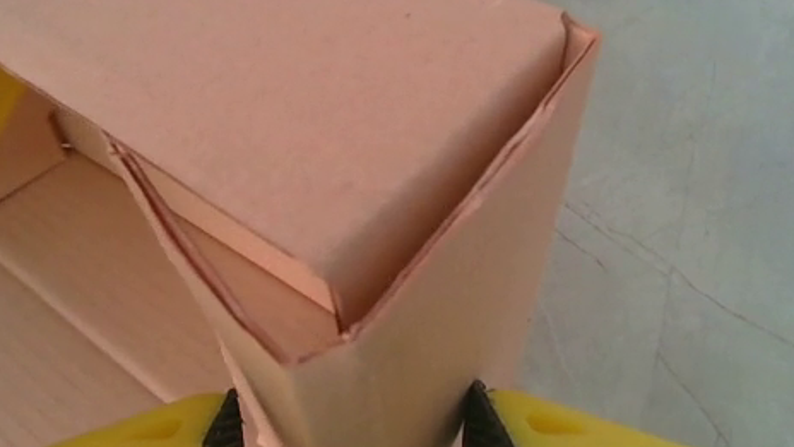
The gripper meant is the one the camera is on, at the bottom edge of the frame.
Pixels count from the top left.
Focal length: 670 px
Please report the distance between the lens and the paper box near (336,120). [millimetres] Roughly is fine. Number only. -> 58
What is the two-direction offset between the gripper axis and the paper box near (336,120) (millimetres)? Roughly is fine. -> 2 to the left / 51 up
